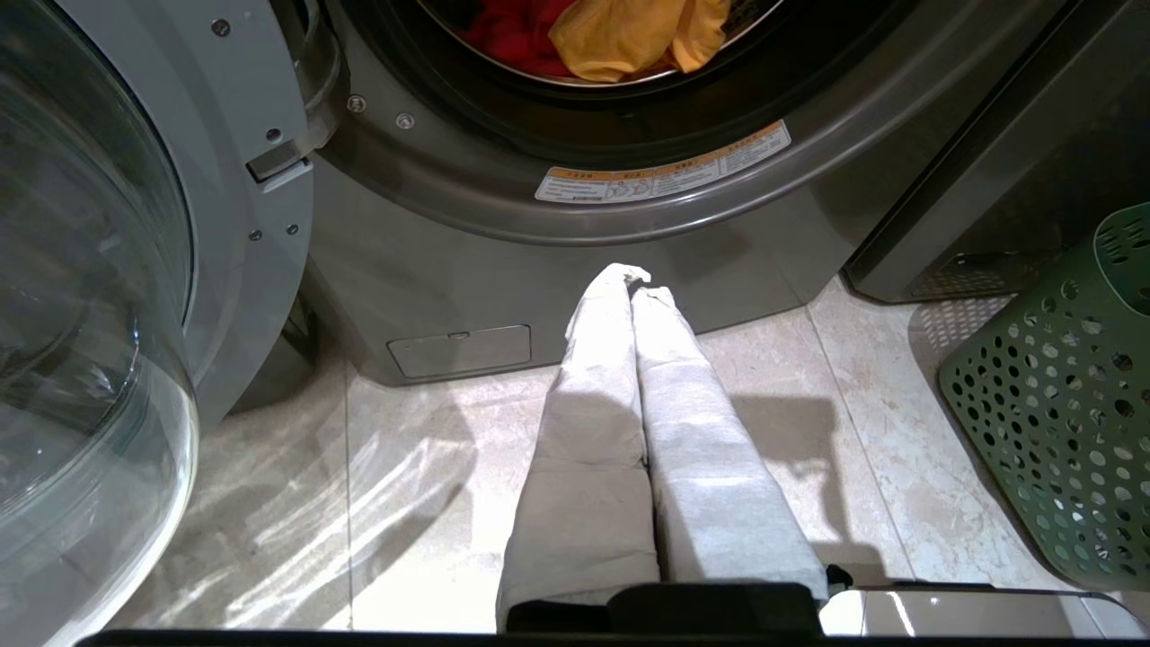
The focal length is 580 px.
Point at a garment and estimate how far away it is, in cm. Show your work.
Position in the image: (613, 37)
Edges: (552, 41), (722, 41)
Size in the image = 722 - 552 = 170 px
Actual size ≈ 14.5 cm
Distance from the camera = focal length * actual size / size in the image = 580 * 14.5 / 170 = 49.5 cm
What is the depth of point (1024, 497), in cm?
65.5
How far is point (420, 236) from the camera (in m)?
0.459
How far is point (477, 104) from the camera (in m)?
0.393
